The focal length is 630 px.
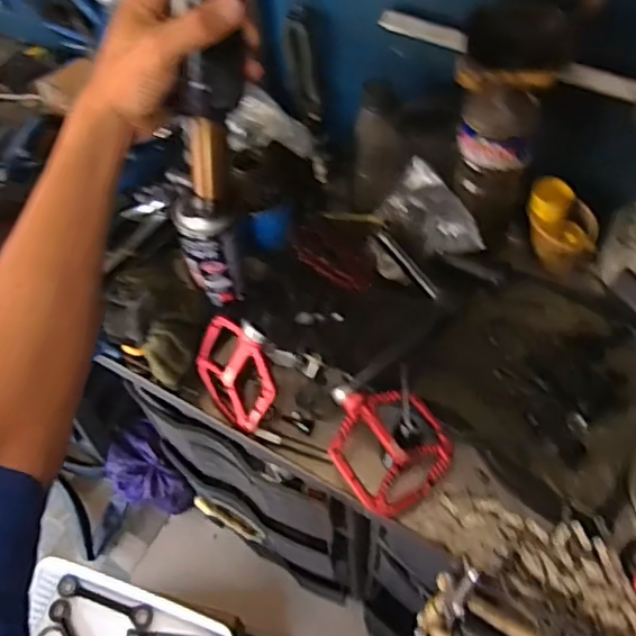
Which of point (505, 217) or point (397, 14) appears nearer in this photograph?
point (397, 14)

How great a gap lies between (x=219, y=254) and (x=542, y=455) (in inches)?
15.58

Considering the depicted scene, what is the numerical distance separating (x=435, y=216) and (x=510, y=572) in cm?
37.7

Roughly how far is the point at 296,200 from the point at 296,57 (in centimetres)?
18.0

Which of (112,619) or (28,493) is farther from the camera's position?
(112,619)

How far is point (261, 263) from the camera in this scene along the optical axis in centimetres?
80.7

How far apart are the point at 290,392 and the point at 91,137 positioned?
1.303 feet

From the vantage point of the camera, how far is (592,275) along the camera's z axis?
777mm

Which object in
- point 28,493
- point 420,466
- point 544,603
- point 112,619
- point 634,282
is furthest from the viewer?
point 112,619

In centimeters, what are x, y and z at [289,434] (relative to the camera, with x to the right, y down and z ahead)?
(-3.3, 12.1, 70.3)

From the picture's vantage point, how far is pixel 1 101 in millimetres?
990

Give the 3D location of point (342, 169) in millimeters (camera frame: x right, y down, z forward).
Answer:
(33, -218, 886)

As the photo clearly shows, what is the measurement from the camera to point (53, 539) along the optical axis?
1531 mm

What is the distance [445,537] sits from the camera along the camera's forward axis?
2.123ft

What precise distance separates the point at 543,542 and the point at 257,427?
292 mm

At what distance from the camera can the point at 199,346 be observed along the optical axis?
72.8 cm

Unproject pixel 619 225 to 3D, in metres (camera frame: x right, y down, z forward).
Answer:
(0.351, -0.113, 0.742)

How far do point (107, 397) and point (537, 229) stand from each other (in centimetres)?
109.2

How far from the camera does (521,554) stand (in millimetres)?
621

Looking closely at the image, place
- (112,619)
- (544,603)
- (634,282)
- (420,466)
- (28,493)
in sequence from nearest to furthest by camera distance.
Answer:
(28,493) → (544,603) → (420,466) → (634,282) → (112,619)

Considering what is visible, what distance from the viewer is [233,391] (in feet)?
2.27

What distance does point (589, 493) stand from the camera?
644 millimetres

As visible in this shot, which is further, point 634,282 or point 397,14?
point 634,282
